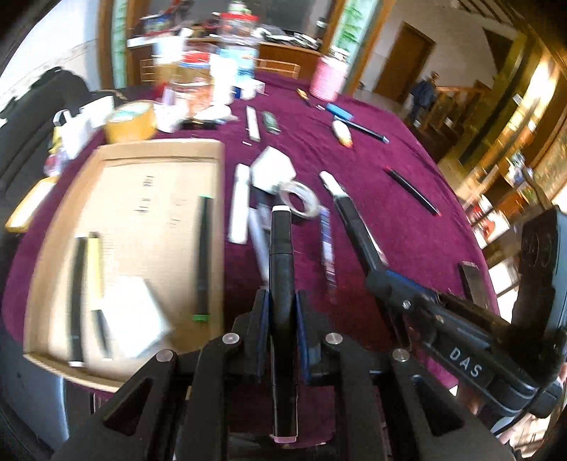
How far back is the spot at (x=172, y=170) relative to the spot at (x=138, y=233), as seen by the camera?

about 6.5 cm

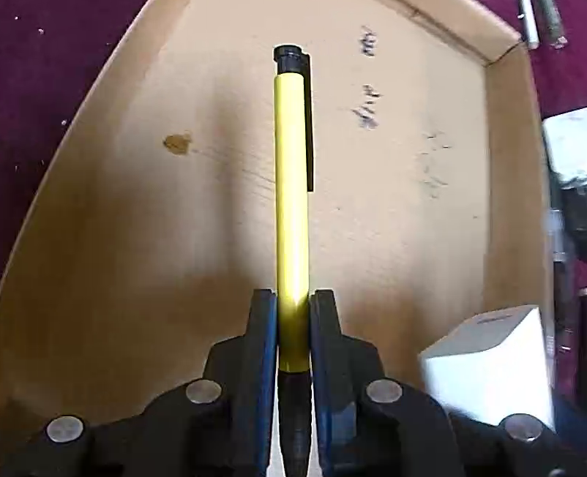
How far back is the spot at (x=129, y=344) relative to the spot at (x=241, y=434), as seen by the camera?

about 7.2 cm

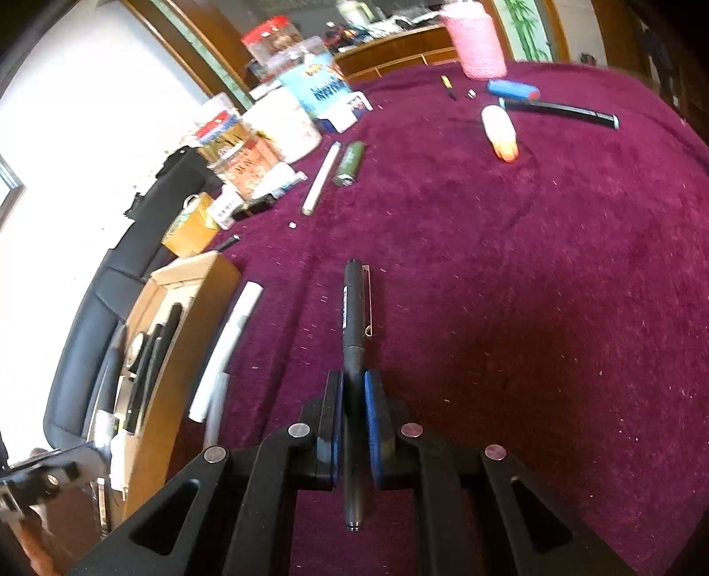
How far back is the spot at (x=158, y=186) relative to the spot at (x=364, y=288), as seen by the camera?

about 85.4 cm

